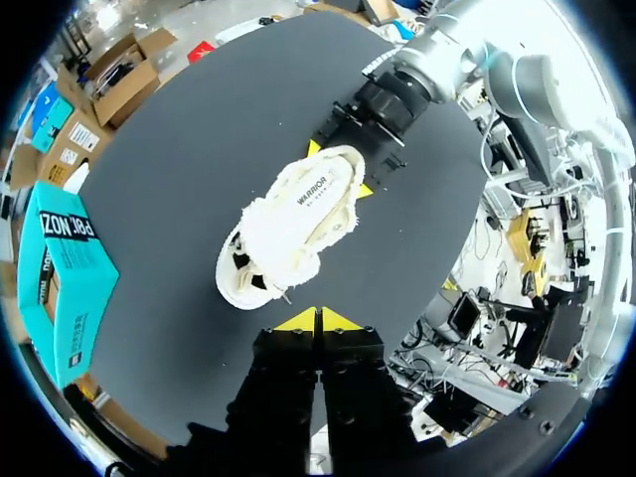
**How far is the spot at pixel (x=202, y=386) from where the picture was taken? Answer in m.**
I'd say 0.245 m.

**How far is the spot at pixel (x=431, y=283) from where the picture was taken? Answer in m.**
I'd say 0.345 m.

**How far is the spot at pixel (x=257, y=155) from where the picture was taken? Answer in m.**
I'd say 0.293 m.

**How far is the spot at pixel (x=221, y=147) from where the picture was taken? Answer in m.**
I'd say 0.281 m.

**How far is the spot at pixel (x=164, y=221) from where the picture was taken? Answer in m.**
I'd say 0.256 m.

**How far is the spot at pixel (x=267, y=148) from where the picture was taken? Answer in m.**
I'd say 0.297 m.

